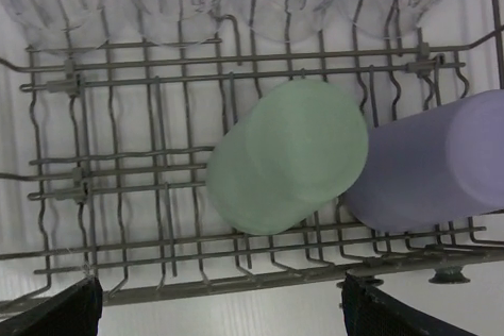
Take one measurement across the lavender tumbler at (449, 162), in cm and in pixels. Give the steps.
Physical span ~ 6.3 cm
Endpoints: (437, 109), (463, 217)
Apparent span = sqrt((463 - 437)**2 + (217 - 109)**2) = 111 px
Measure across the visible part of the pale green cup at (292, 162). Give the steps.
Physical span ~ 5.5 cm
Endpoints: (248, 116), (328, 200)
Apparent span = sqrt((328 - 248)**2 + (200 - 116)**2) = 116 px
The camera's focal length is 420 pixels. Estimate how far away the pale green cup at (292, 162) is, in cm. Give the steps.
Distance from the camera = focal length * physical span / apparent span = 420 * 5.5 / 116 = 19.9 cm
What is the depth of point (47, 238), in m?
0.31
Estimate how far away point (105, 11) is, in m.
0.32
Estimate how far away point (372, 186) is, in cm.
28.6
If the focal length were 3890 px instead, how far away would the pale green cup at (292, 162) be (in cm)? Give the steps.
Distance from the camera = focal length * physical span / apparent span = 3890 * 5.5 / 116 = 184.4 cm
